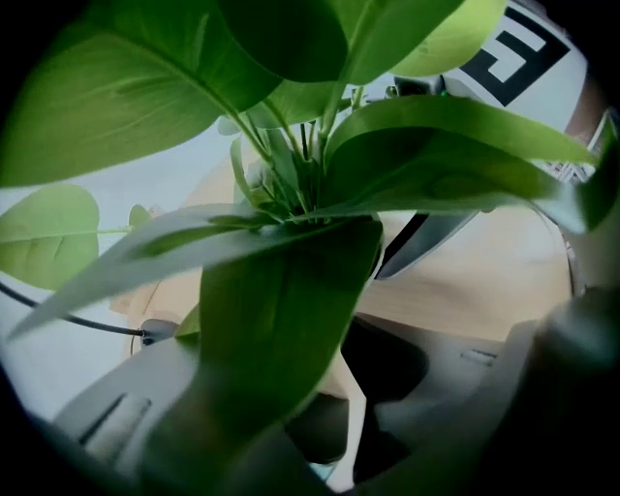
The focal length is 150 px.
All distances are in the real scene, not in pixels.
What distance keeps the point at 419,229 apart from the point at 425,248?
1.2 cm

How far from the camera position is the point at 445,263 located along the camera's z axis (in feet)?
0.43

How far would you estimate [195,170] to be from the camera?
0.36m

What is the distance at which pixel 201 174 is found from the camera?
388 mm

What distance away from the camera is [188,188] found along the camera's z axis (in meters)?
0.36

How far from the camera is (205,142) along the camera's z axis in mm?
368

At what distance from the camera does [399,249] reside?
0.09 metres

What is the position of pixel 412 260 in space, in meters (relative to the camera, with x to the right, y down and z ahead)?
(0.064, 0.009, 0.082)

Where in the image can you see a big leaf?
[281, 321]

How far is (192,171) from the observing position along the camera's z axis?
1.165 feet

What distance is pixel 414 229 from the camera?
0.08 m

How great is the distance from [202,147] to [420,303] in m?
0.65

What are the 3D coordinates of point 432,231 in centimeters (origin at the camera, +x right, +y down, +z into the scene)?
(7.0, -0.8, 7.0)

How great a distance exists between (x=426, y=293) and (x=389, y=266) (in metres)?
0.08
